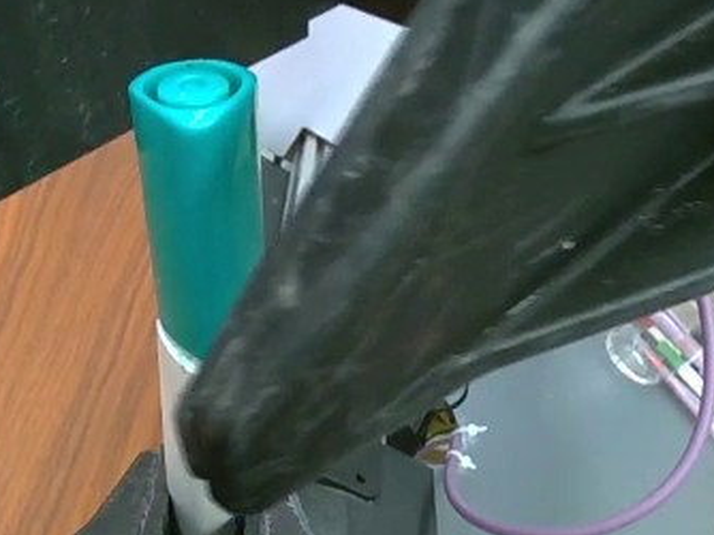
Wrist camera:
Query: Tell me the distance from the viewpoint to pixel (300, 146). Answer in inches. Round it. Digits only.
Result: 30
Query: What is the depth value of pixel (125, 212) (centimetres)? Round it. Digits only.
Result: 54
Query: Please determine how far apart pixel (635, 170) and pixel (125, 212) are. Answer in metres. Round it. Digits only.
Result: 0.49
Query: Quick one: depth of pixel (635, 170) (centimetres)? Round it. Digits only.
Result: 9
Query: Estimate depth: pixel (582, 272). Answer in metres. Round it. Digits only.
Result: 0.09
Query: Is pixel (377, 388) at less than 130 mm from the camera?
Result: yes
